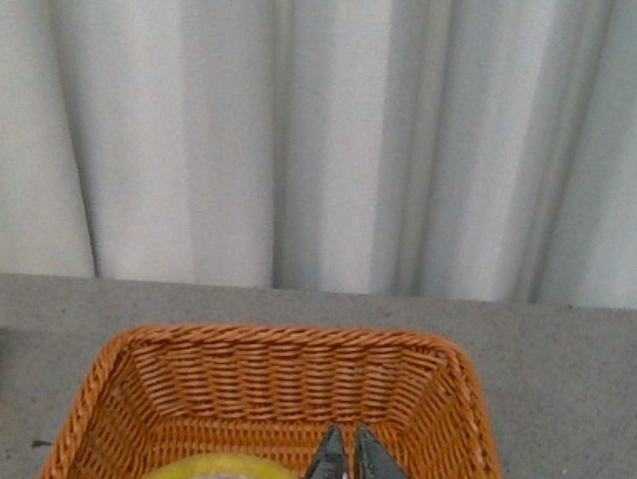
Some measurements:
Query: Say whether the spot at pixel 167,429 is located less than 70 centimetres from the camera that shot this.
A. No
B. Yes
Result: B. Yes
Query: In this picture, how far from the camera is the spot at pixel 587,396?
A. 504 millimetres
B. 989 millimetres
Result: A. 504 millimetres
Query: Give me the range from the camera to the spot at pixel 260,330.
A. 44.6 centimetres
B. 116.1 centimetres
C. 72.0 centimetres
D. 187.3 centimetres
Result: A. 44.6 centimetres
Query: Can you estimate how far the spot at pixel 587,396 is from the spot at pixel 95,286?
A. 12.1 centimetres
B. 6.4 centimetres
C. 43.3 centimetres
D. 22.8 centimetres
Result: C. 43.3 centimetres
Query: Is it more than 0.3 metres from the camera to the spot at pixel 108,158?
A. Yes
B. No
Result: A. Yes
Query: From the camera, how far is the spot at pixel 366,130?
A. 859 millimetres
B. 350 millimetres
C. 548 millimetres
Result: C. 548 millimetres
